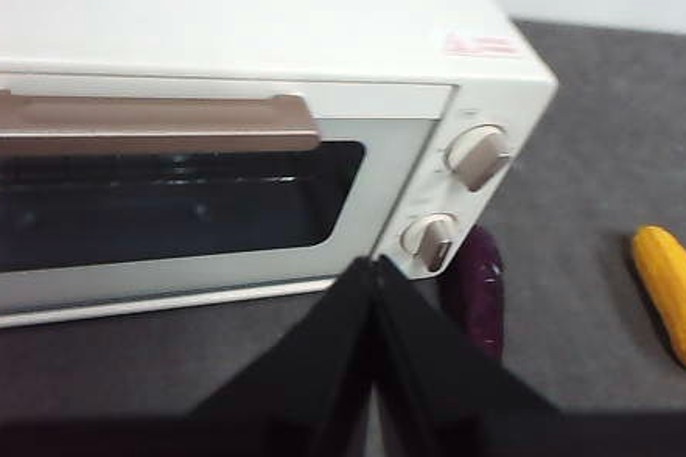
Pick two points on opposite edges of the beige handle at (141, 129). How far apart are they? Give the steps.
Real size ≈ 2.3 cm
Edges: (141, 98), (141, 153)
Size in pixels = 153 - 98 = 55 px
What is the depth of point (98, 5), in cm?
30.0
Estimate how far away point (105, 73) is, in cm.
27.4
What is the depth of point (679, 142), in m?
0.77
